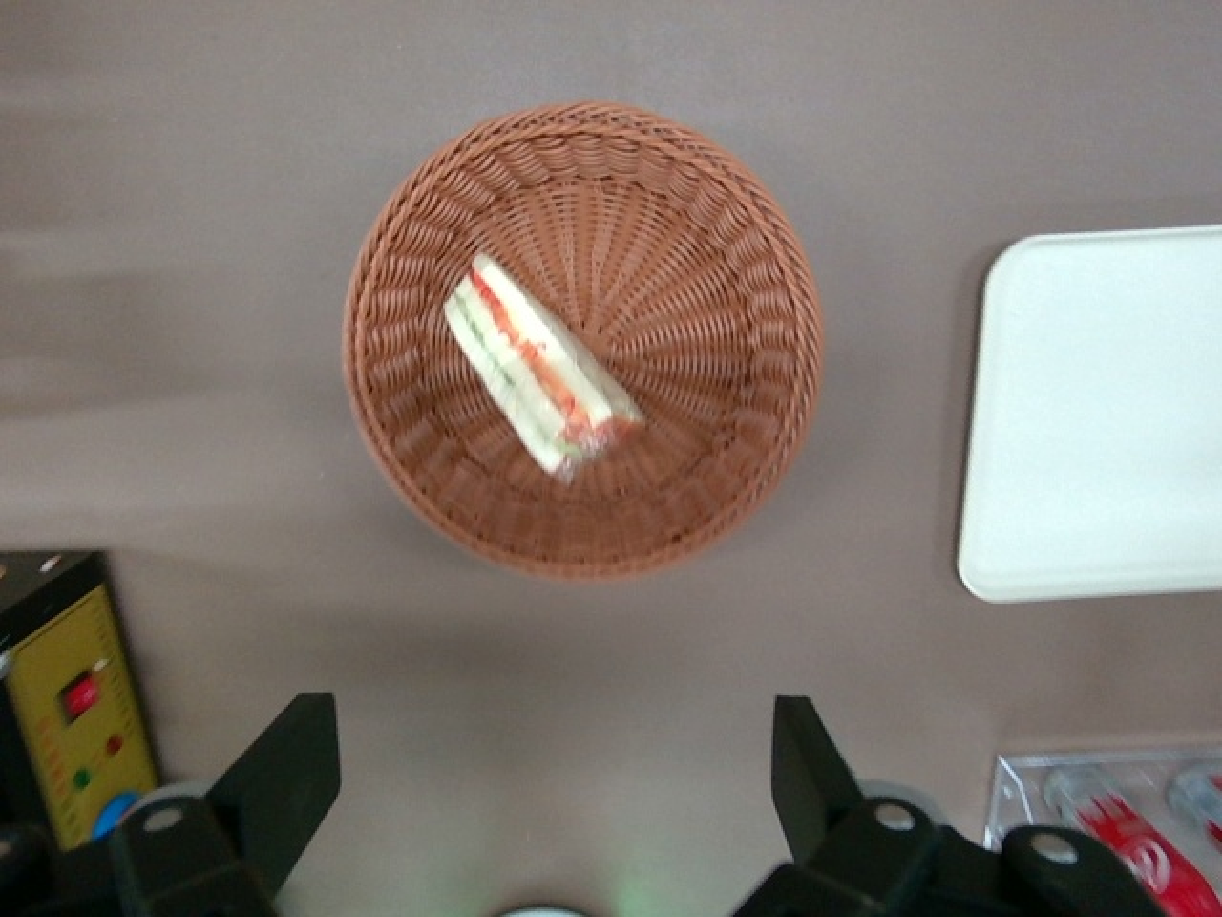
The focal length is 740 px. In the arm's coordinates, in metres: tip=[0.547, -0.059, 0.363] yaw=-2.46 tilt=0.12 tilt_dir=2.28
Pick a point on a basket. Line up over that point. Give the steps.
Basket: at (642, 234)
Where the gripper would land: (588, 440)
Error right in the picture ~ 0.034 m
Error up in the picture ~ 0.107 m
Picture right, in the arm's axes = (cos(yaw), sin(yaw)) = (cos(-2.46), sin(-2.46)) = (-0.777, -0.630)
Picture up, in the arm's axes = (-sin(yaw), cos(yaw)) = (0.630, -0.777)
Move = error right * picture right + error up * picture up = 0.034 * (-0.777, -0.630) + 0.107 * (0.630, -0.777) = (0.041, -0.105) m
Goal = tip + move = (0.547, -0.059) + (0.041, -0.105) = (0.588, -0.164) m
Length of the move = sqrt(0.041**2 + (-0.105)**2) = 0.113 m
Lined up already (within 0.02 m)? 0.113 >= 0.02, so no
